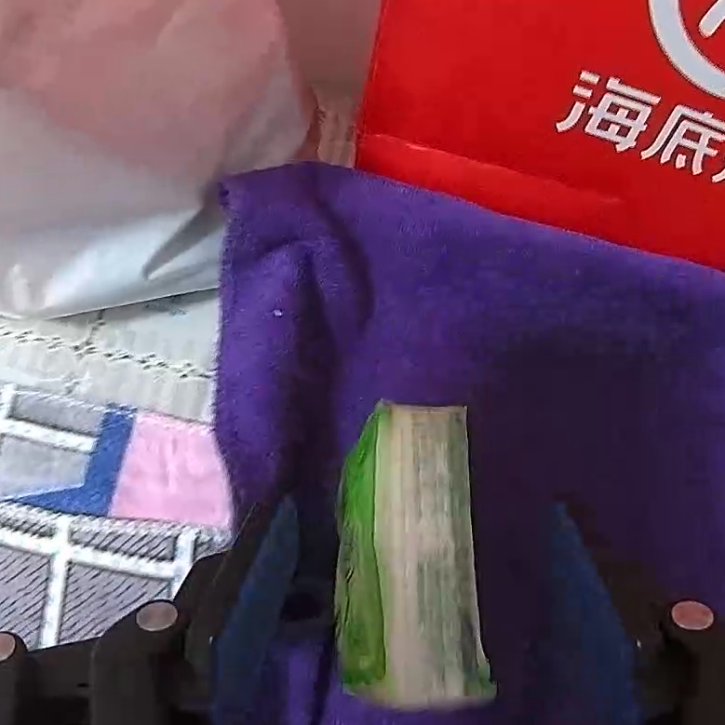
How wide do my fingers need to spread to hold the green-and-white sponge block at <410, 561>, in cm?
3.2 centimeters

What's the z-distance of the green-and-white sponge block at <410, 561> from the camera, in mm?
123 millimeters

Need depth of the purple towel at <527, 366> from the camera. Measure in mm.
218 millimeters

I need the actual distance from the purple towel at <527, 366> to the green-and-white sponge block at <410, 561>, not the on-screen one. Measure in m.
0.113 meters

